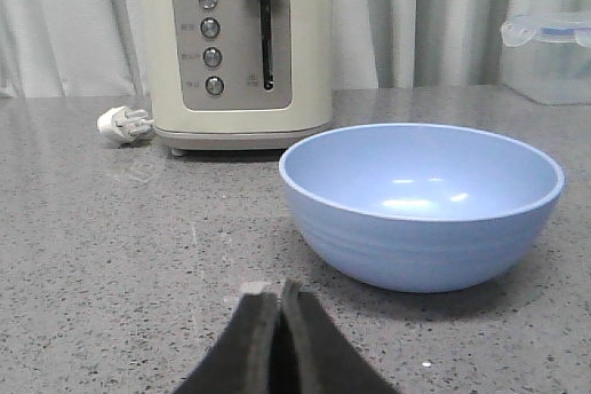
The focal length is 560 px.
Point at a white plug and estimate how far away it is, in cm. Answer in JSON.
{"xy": [122, 125], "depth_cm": 48.6}
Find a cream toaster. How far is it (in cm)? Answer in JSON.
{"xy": [237, 47], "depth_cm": 40.8}
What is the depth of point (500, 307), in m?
0.262
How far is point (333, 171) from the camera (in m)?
0.331
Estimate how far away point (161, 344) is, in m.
0.244
